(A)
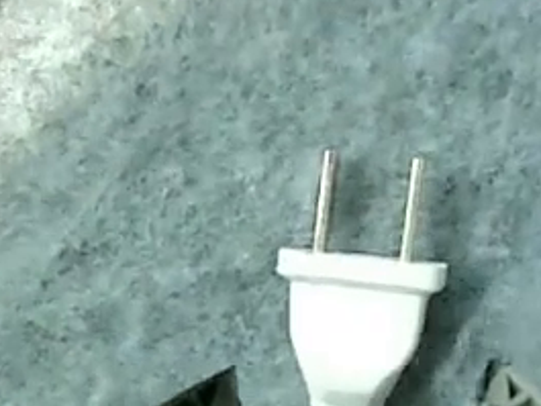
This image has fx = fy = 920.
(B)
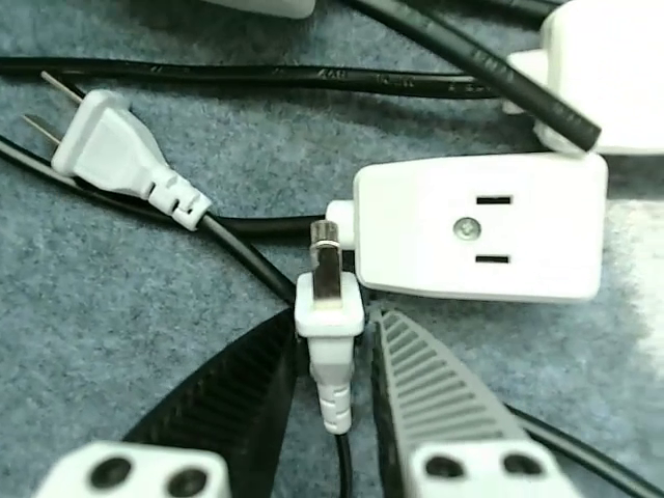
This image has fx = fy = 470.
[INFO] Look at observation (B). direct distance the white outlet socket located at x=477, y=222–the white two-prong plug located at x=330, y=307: 4 cm
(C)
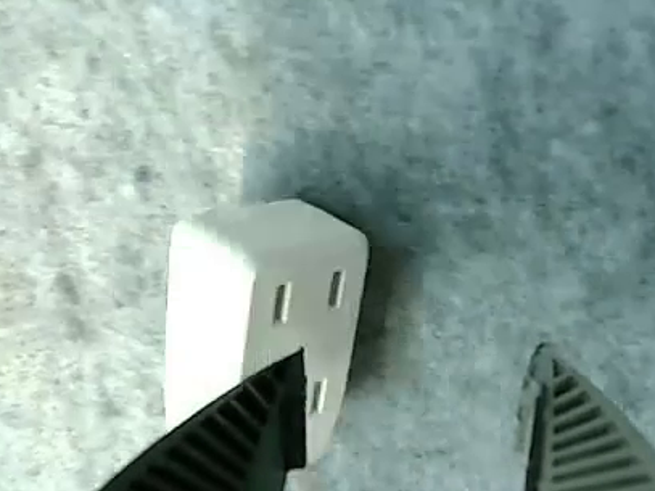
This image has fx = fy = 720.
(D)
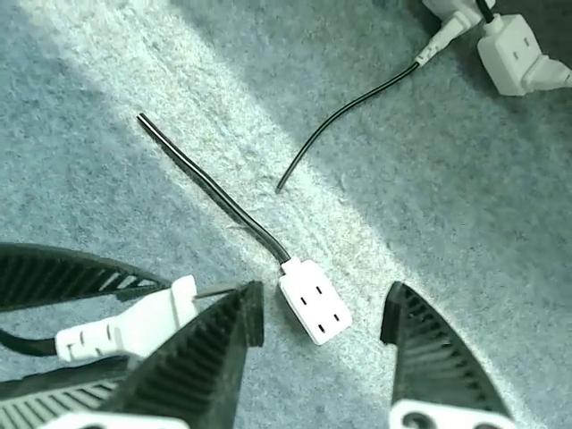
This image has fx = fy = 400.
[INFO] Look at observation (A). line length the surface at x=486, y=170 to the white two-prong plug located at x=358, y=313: 3 cm
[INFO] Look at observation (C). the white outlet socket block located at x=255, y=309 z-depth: 12 cm
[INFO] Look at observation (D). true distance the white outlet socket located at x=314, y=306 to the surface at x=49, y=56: 22 cm
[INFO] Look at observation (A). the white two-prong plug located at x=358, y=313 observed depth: 13 cm
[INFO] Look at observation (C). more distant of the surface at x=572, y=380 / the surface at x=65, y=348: the surface at x=65, y=348
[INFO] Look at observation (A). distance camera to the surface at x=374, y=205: 14 cm
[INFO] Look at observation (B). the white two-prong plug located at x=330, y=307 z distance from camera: 11 cm
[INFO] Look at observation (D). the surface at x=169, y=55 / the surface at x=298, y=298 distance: 17 cm
